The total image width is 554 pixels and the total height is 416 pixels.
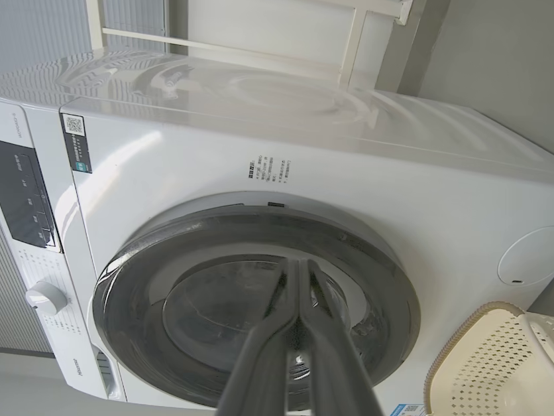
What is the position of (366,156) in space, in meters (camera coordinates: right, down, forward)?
(0.100, -0.056, 0.355)

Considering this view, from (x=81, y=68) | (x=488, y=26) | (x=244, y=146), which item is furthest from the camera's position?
(x=488, y=26)

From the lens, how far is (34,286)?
0.476 meters

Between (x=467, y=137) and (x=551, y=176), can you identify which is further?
(x=467, y=137)

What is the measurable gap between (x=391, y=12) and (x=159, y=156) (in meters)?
0.951

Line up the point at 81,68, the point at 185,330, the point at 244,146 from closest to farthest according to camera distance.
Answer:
the point at 244,146, the point at 81,68, the point at 185,330

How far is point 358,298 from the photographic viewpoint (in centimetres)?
42.2

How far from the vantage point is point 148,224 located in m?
0.405

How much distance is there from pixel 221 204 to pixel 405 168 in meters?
0.210

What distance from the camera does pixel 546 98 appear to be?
1.687ft

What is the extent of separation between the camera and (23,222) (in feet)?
1.377

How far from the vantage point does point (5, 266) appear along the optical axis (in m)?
1.453

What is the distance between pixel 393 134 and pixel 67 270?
486mm

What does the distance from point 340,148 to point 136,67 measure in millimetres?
362

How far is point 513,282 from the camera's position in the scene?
441 mm

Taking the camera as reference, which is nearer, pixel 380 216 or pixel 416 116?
pixel 380 216

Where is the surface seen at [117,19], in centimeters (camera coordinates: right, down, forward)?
(-50.6, -60.1, 104.9)

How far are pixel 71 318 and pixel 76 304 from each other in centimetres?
3.9

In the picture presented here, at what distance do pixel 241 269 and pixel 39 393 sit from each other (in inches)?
70.52

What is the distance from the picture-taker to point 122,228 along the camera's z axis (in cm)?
41.1

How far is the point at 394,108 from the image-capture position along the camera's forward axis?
1.857ft

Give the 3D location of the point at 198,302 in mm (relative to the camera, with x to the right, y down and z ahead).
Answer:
(-118, 146, 498)

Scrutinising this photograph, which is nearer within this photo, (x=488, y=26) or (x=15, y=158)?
(x=15, y=158)
